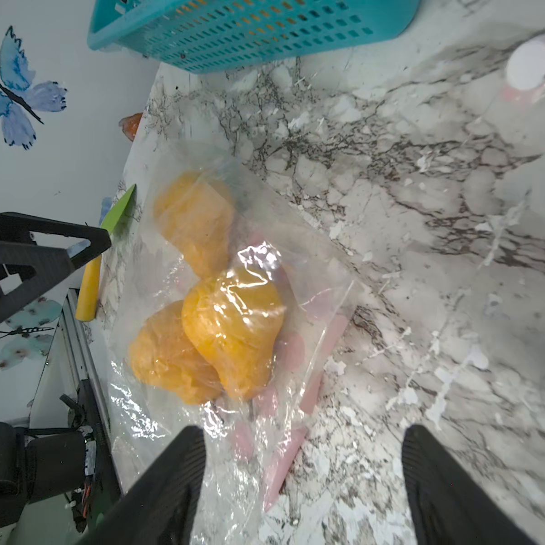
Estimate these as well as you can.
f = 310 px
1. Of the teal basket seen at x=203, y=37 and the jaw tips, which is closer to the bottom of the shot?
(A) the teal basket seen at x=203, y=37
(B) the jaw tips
B
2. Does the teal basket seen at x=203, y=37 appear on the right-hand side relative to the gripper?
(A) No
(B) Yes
A
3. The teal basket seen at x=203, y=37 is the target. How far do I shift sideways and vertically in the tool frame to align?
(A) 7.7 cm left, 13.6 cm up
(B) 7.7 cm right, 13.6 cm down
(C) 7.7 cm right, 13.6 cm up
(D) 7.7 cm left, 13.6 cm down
A
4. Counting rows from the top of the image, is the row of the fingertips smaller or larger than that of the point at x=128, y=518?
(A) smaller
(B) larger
A
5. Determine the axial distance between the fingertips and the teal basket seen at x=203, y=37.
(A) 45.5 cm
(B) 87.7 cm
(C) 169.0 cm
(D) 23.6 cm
D
